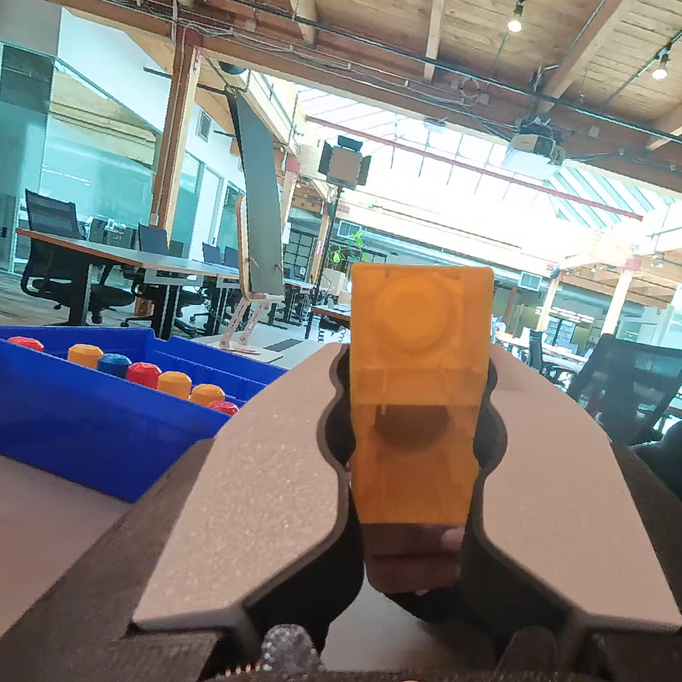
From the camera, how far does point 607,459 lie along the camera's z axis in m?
0.079

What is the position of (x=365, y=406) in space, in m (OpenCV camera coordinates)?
(0.007, 0.017, 0.115)

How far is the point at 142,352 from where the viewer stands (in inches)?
24.84

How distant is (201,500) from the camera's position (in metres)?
0.080

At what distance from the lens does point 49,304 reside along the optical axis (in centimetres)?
520.8

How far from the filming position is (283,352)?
56.89 inches

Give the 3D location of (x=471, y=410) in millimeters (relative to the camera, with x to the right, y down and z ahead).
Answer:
(33, 18, 111)

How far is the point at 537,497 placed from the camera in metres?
0.073

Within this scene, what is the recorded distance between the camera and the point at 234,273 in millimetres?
5054

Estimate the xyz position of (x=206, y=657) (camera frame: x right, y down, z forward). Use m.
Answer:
(-0.016, 0.039, 0.057)

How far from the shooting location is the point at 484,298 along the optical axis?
0.344 ft

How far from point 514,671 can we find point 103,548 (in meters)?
0.060

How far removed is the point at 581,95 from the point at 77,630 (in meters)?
5.655

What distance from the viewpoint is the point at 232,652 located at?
0.201 feet
